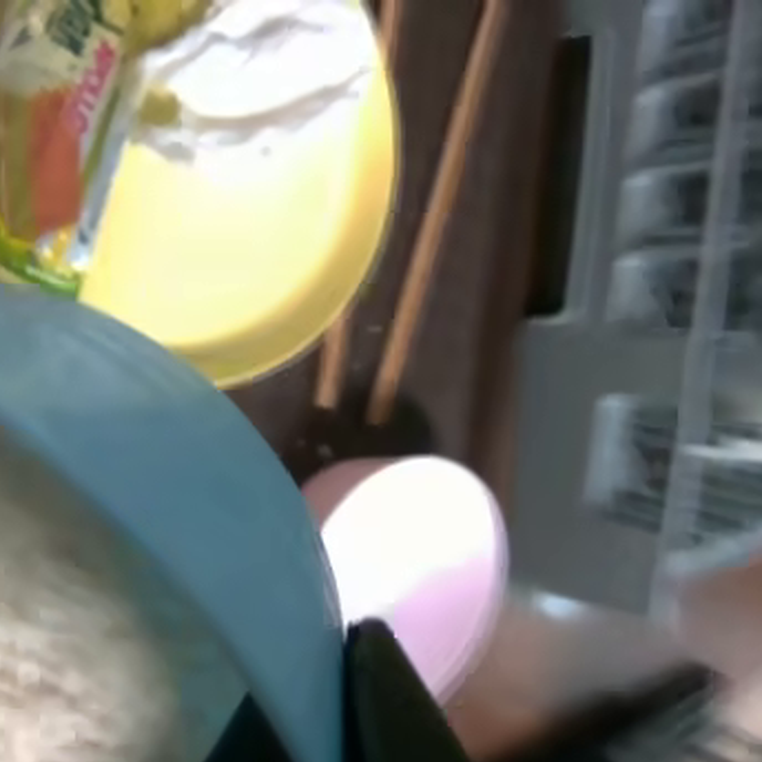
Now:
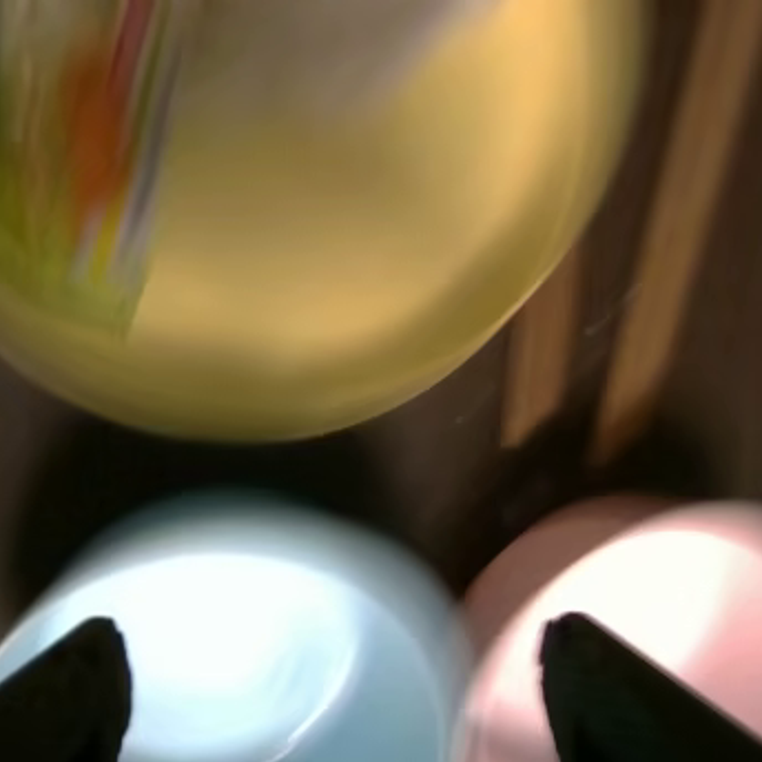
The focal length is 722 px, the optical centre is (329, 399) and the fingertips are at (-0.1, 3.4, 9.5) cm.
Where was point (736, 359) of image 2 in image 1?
[451, 356]
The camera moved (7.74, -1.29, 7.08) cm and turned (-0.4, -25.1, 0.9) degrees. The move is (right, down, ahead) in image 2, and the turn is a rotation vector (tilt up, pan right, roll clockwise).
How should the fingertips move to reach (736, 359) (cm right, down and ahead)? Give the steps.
Match in image 1: (451, 356)
Lens distortion: small
Without the rotation = (451, 356) rotated by (0.4, 25.1, -0.9) degrees = (828, 337)
Parallax in x = 828 - 736 = 92 px
Pixels from centre = 828 - 329 = 499 px
Depth = (focal length · move right - pixels from centre · move ahead) / parallax = (722 · 7.74 - 499 · 7.08) / 92 = (5588.28 - 3532.92) / 92 = 2055.36 / 92 = 22.3 cm
Right of the camera ≈ 12.7 cm
Down from the camera ≈ -1.2 cm
From the fingertips = (right, down, depth) - fingertips = (12.7, -1.2, 22.3) - (-0.1, 3.4, 9.5) = (12.8, -4.6, 12.8) cm
Between the fingers? no
